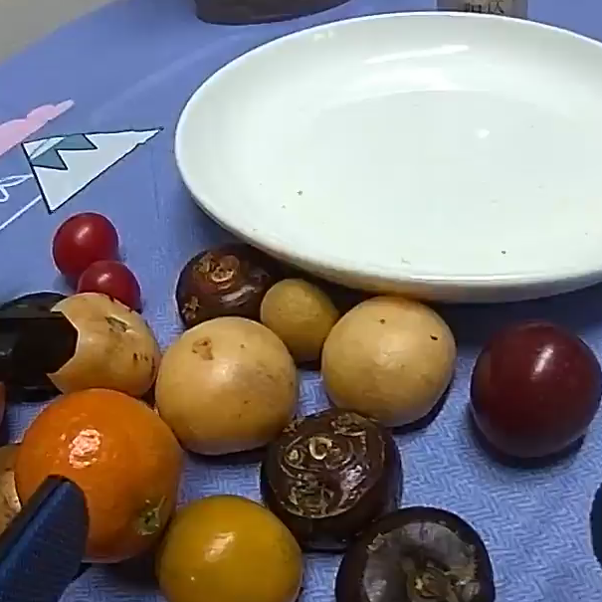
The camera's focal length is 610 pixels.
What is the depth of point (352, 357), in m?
0.186
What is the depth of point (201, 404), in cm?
17.4
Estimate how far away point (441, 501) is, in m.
0.175
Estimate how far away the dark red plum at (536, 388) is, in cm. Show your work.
True span ~ 4.2 cm
Endpoints: (536, 321), (536, 465)
Span in pixels = 465 - 321 = 144 px
Distance = focal length * true span / span in pixels = 610 * 4.2 / 144 = 17.8 cm
